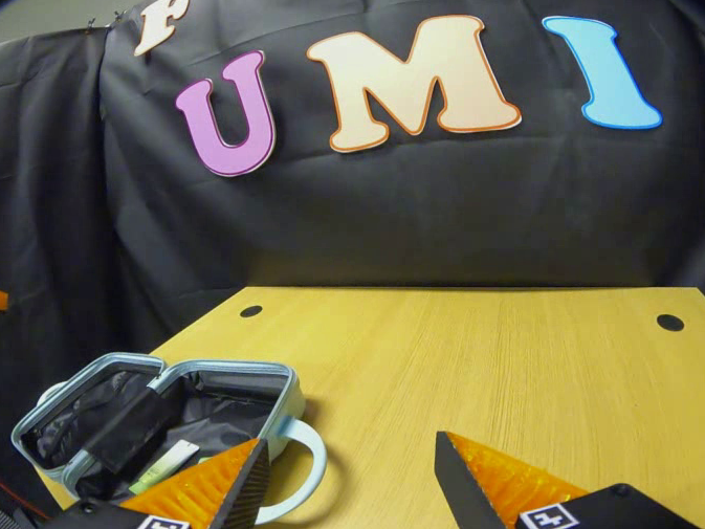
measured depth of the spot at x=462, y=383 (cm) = 42.1
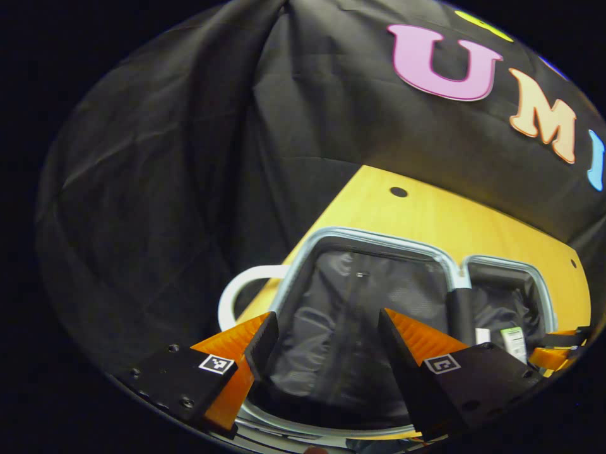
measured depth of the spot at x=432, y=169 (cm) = 50.8
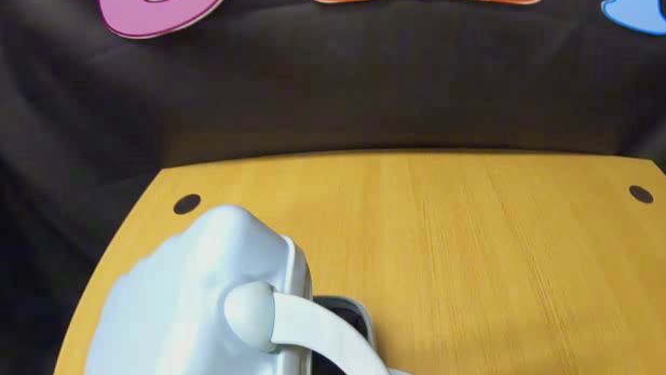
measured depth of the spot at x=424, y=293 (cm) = 37.7
